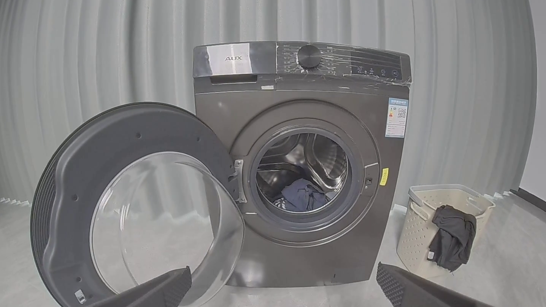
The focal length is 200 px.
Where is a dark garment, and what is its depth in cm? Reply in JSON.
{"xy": [301, 196], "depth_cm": 72.5}
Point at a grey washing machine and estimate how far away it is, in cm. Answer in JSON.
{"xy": [270, 188], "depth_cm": 87.2}
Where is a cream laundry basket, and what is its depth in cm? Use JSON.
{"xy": [418, 220], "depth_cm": 69.1}
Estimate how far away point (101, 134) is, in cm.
20.9
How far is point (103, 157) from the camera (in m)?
0.215
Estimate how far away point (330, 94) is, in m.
0.471
